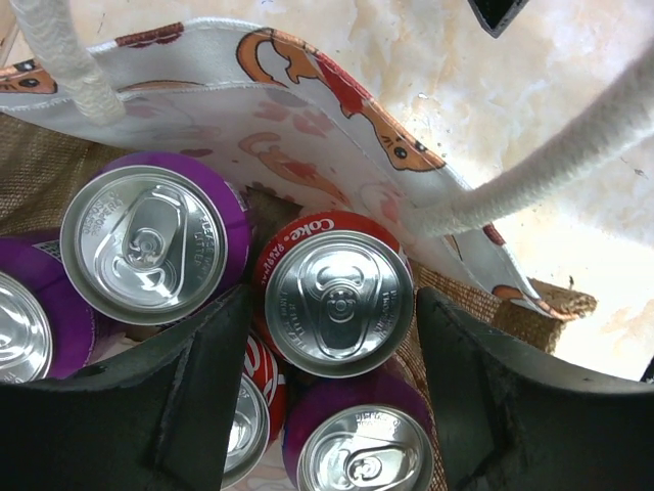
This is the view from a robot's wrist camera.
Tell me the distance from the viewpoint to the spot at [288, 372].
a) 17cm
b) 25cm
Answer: a
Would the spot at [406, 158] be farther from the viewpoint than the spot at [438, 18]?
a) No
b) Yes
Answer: a
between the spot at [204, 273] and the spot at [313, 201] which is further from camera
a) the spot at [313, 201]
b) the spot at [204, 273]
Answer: a
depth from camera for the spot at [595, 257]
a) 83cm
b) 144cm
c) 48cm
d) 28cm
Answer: d
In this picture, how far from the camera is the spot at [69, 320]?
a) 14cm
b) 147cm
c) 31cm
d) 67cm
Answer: a
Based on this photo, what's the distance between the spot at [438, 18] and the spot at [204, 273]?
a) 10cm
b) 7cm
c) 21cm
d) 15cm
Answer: c
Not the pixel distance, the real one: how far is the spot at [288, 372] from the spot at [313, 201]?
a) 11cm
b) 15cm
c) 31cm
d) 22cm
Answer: a
